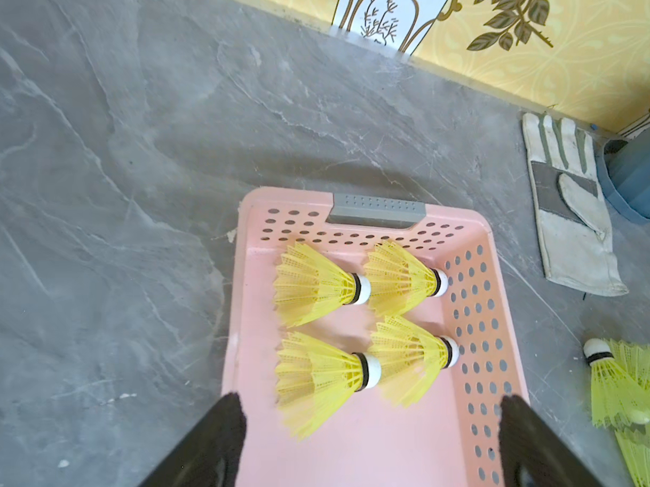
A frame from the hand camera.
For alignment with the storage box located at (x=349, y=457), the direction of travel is left.
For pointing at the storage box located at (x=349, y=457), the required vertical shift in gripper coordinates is down.
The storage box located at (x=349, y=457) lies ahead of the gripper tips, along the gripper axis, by 0.105m.
